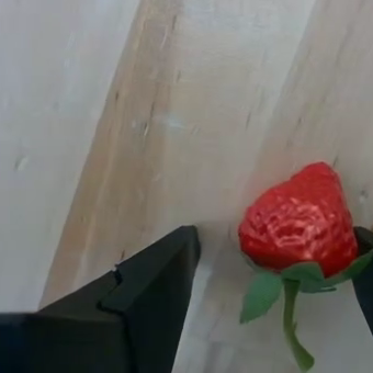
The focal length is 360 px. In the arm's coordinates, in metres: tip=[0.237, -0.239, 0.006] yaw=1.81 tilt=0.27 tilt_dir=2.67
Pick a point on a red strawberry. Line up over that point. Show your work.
Red strawberry: at (301, 222)
Going straight down, the gripper lands at: (271, 242)
Offset right in the picture ≈ 0.003 m
Offset up in the picture ≈ 0.011 m
Picture right, in the arm's axes = (cos(yaw), sin(yaw)) = (cos(1.81), sin(1.81)) = (-0.237, 0.972)
Picture up, in the arm's axes = (-sin(yaw), cos(yaw)) = (-0.972, -0.237)
Move = offset right × picture right + offset up × picture up = 0.003 × (-0.237, 0.972) + 0.011 × (-0.972, -0.237) = (-0.011, 0.000) m
New position = tip + move = (0.237, -0.239) + (-0.011, 0.000) = (0.226, -0.239) m
Length of the move = √((-0.011)² + 0.000²) = 0.011 m
Lined up already (within 0.02 m)? 0.011 < 0.02, so yes
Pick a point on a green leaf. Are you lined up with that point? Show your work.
Green leaf: at (350, 272)
Going straight down, the gripper lands at: (271, 242)
Offset right in the picture ≈ 0.016 m
Offset up in the picture ≈ -0.003 m
Picture right, in the arm's axes = (cos(yaw), sin(yaw)) = (cos(1.81), sin(1.81)) = (-0.237, 0.972)
Picture up, in the arm's axes = (-sin(yaw), cos(yaw)) = (-0.972, -0.237)
Move = offset right × picture right + offset up × picture up = 0.016 × (-0.237, 0.972) + (-0.003) × (-0.972, -0.237) = (-0.001, 0.016) m
New position = tip + move = (0.237, -0.239) + (-0.001, 0.016) = (0.236, -0.223) m
Length of the move = √((-0.001)² + 0.016²) = 0.016 m
Lined up (within 0.02 m)? 0.016 < 0.02, so yes
